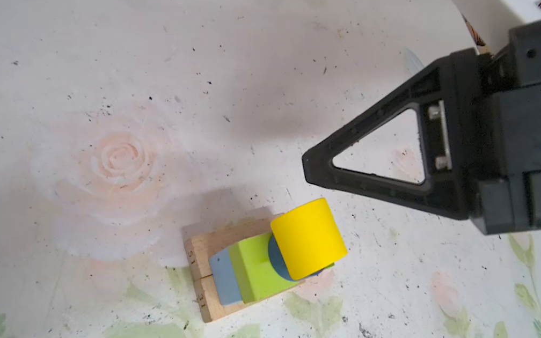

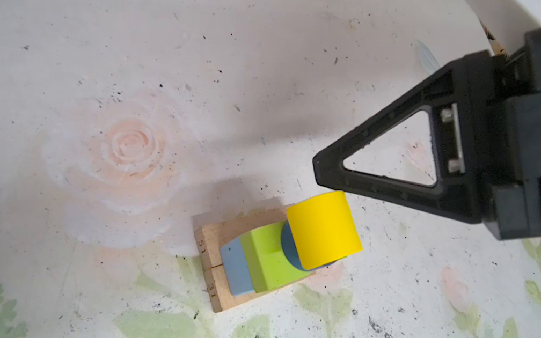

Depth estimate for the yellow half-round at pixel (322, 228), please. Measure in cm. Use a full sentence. The depth of the yellow half-round at pixel (322, 228) is 16.8 centimetres.
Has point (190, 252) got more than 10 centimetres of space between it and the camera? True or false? true
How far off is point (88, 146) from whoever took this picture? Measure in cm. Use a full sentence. From the viewpoint of this photo, point (88, 146) is 22.0 centimetres away.
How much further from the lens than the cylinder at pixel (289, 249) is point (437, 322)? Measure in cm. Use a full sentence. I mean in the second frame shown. The additional distance from the camera to point (437, 322), beyond the cylinder at pixel (289, 249), is 12.5 centimetres.
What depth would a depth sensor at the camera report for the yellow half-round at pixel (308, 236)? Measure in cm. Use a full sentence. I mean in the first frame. Seen from the camera, the yellow half-round at pixel (308, 236) lies at a depth of 17.1 centimetres.
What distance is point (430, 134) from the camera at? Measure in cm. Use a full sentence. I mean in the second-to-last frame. Relative to the camera, point (430, 134) sits at a depth of 16.4 centimetres.
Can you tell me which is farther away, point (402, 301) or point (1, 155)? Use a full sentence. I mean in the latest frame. From the camera's viewpoint, the farther of point (402, 301) and point (1, 155) is point (402, 301).
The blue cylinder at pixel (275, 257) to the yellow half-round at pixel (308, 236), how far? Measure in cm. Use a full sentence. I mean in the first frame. The Euclidean distance from the blue cylinder at pixel (275, 257) to the yellow half-round at pixel (308, 236) measures 2.6 centimetres.
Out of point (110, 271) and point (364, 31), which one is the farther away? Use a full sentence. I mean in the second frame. Of the pair point (110, 271) and point (364, 31), the one farther out is point (364, 31).
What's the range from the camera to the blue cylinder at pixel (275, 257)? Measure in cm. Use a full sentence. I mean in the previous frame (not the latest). The depth of the blue cylinder at pixel (275, 257) is 18.8 centimetres.
